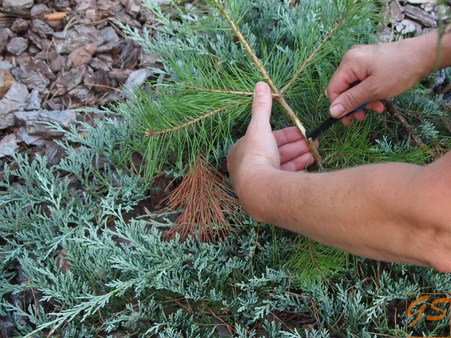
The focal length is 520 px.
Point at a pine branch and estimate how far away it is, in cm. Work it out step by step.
Location: (227, 92)
Opposite edges: (186, 87), (279, 96)
Apparent size = sqrt((279 - 186)**2 + (96 - 87)**2) = 93 px
Real size ~ 11.8 cm
Depth = focal length * real size / apparent size = 520 * 11.8 / 93 = 66.0 cm
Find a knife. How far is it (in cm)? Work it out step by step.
Location: (329, 124)
Opposite edges: (306, 136), (369, 102)
Apparent size = sqrt((369 - 306)**2 + (136 - 102)**2) = 72 px
Real size ~ 9.3 cm
Depth = focal length * real size / apparent size = 520 * 9.3 / 72 = 67.2 cm
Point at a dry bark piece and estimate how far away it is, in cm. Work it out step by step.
Location: (31, 78)
Opposite edges: (11, 71), (47, 85)
Apparent size = sqrt((47 - 11)**2 + (85 - 71)**2) = 39 px
Real size ~ 6.8 cm
Depth = focal length * real size / apparent size = 520 * 6.8 / 39 = 90.7 cm
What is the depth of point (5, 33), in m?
0.907
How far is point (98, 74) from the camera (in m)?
0.905
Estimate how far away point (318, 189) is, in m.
0.514
